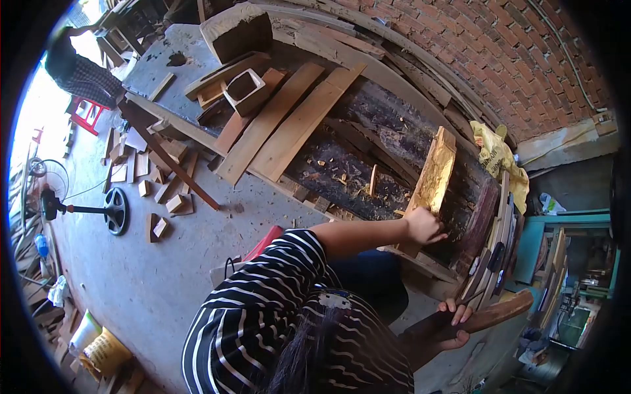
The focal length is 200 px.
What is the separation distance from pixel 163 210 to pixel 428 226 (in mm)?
1438

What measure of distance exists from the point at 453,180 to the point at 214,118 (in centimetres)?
75.3

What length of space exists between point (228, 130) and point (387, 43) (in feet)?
3.82

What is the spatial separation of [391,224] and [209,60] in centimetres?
75.6

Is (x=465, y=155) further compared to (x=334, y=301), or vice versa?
(x=465, y=155)

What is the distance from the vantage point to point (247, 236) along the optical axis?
113.0 cm

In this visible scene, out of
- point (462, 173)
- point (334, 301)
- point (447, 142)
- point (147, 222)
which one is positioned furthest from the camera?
point (147, 222)

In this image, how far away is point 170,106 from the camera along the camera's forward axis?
0.48m

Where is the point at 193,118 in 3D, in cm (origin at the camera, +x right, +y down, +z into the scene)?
(-37.2, -23.7, 48.9)

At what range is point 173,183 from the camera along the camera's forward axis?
1069mm

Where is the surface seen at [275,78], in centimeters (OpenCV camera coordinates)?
(-12.0, -33.7, 49.1)

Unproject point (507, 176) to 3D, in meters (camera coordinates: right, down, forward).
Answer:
(0.769, -0.087, 0.541)

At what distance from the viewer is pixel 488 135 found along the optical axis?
914mm

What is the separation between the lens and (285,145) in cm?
48.8

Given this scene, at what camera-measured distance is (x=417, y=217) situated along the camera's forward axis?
16.97 inches

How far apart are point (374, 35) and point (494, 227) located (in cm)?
127.3

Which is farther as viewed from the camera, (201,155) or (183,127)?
(201,155)

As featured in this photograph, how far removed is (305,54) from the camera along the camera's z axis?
53.7 cm

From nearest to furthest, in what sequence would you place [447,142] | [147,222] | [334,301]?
[334,301] < [447,142] < [147,222]

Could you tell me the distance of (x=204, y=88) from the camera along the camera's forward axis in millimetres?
464

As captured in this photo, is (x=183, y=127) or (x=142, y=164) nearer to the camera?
(x=183, y=127)

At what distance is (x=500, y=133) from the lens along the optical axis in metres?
0.96

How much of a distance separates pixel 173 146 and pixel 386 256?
4.383 ft
